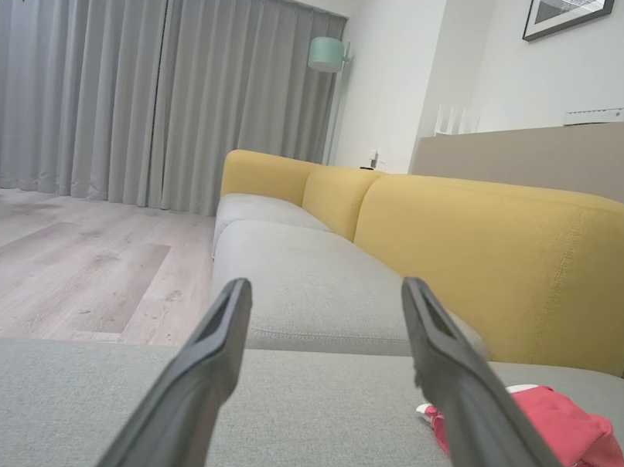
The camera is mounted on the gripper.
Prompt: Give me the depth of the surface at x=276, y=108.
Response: 371 cm.

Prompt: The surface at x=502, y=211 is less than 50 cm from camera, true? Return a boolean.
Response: False

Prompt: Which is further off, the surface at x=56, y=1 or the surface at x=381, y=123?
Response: The surface at x=56, y=1.

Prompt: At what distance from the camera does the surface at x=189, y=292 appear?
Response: 167 cm.

